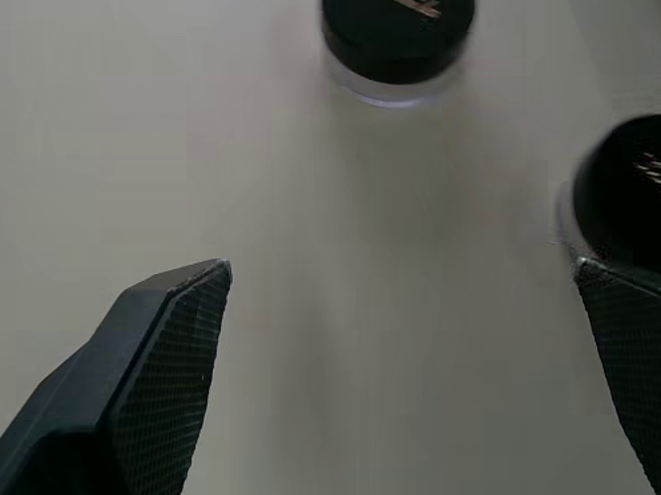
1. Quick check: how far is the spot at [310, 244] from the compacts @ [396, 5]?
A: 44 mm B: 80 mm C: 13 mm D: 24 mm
B
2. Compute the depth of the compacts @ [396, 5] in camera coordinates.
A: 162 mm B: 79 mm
A
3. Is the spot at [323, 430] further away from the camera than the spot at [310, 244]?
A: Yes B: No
B
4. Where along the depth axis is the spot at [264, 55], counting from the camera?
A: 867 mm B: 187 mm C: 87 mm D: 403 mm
B
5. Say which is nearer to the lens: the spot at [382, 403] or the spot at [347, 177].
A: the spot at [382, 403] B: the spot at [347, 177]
A
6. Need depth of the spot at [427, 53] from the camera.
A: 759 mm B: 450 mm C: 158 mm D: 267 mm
C
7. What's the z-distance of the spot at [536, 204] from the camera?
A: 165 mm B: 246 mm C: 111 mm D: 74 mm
A
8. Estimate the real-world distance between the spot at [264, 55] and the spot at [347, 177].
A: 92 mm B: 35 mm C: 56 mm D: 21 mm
C
